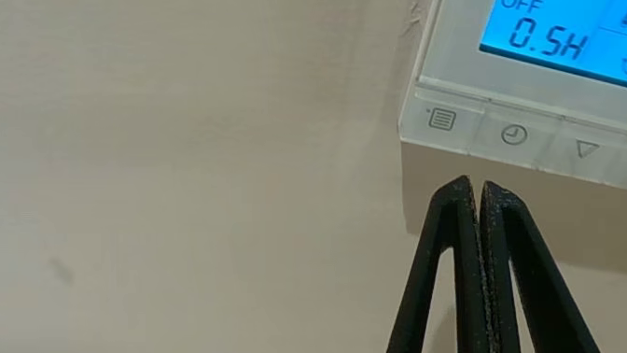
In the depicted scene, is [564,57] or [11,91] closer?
[564,57]

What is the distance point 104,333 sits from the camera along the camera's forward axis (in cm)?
22.7

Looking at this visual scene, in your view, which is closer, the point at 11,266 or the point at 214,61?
the point at 214,61

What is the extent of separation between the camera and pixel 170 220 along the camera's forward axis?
185 mm

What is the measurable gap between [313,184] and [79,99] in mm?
60

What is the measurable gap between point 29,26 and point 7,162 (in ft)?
0.149

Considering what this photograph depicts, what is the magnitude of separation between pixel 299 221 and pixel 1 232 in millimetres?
91

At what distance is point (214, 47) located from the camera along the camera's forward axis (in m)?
0.145

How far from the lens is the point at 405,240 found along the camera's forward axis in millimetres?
175

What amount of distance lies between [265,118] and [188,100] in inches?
0.73

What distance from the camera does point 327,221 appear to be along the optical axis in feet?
0.576

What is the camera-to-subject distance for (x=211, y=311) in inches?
8.29

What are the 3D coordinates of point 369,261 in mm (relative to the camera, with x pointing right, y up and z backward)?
(17, -26, -183)

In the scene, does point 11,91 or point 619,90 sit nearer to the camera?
point 619,90

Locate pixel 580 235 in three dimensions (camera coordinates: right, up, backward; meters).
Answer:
(0.076, -0.017, -0.163)

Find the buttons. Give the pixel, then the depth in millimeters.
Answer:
(585, 149), 125 millimeters

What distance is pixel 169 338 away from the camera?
0.224m

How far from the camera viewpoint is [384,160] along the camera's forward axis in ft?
0.517
